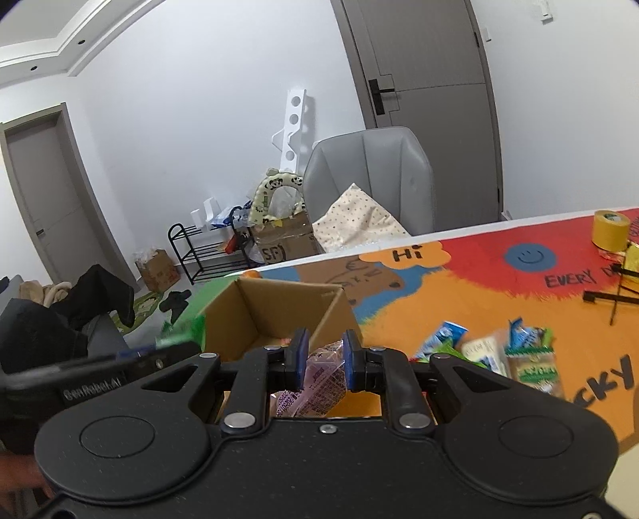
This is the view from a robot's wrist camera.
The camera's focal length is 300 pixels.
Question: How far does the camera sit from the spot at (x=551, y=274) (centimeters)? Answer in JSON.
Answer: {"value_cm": 35.9}

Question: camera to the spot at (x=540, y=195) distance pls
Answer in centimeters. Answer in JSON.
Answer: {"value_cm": 124.6}

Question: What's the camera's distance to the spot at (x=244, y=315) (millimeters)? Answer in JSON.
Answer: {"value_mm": 383}

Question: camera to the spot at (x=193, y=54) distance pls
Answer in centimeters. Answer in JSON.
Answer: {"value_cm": 154.9}

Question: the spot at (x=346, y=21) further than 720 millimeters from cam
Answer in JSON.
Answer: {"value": true}

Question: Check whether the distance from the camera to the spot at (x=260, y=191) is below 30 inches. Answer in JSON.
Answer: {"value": false}

